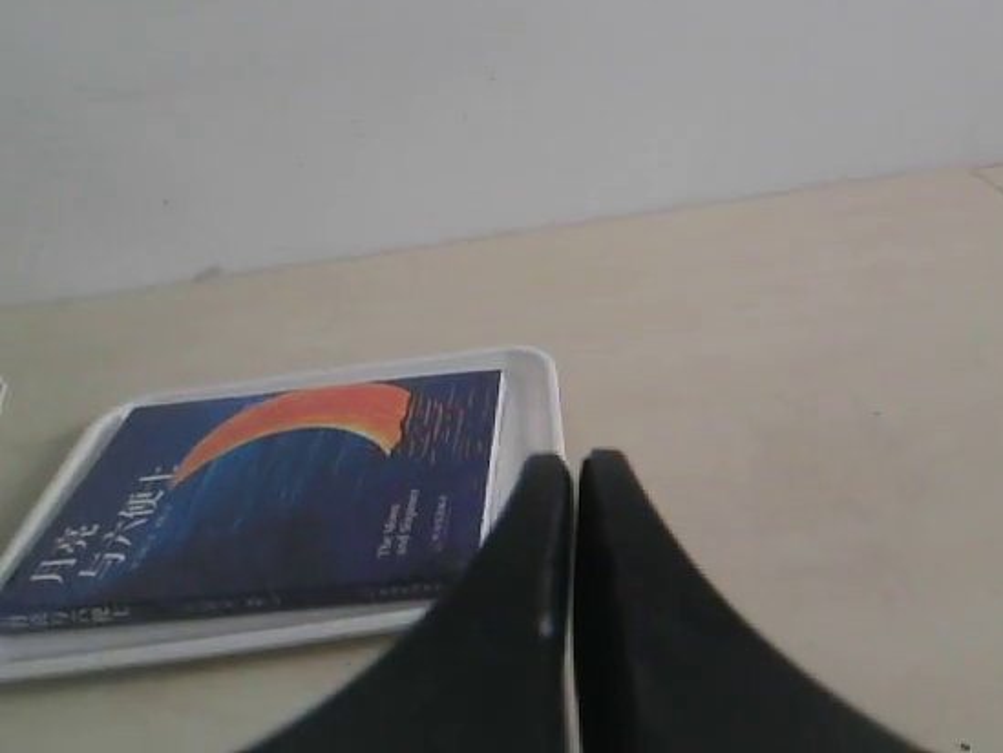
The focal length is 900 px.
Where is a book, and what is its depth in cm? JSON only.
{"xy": [335, 496], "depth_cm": 42.4}
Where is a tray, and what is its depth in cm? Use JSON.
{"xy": [530, 424], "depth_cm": 47.3}
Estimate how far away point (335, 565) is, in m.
0.385
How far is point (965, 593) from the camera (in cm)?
34.9
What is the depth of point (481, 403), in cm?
47.8
